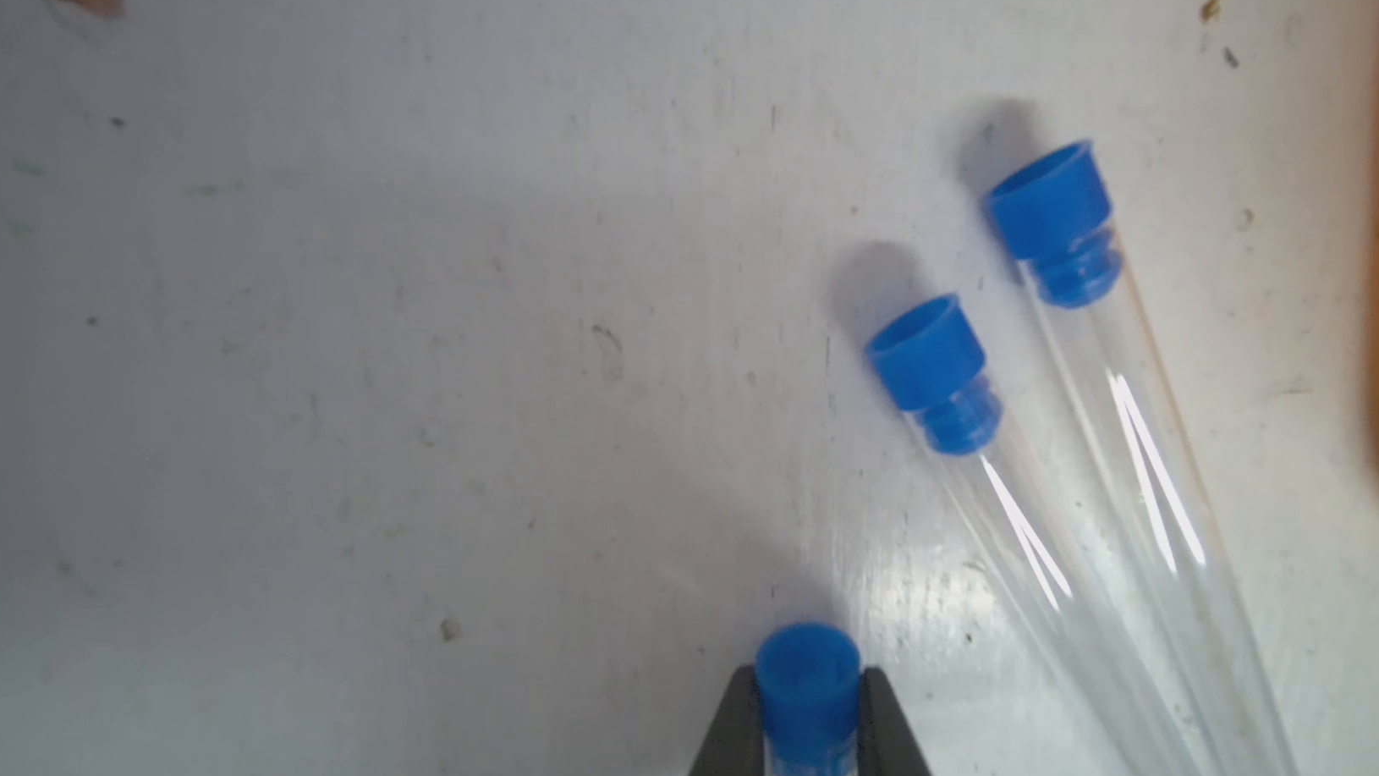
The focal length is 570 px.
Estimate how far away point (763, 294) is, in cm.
9.1
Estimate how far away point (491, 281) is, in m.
0.085
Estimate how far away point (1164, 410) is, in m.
0.104
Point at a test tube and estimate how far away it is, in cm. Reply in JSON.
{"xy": [1051, 205], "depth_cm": 8.5}
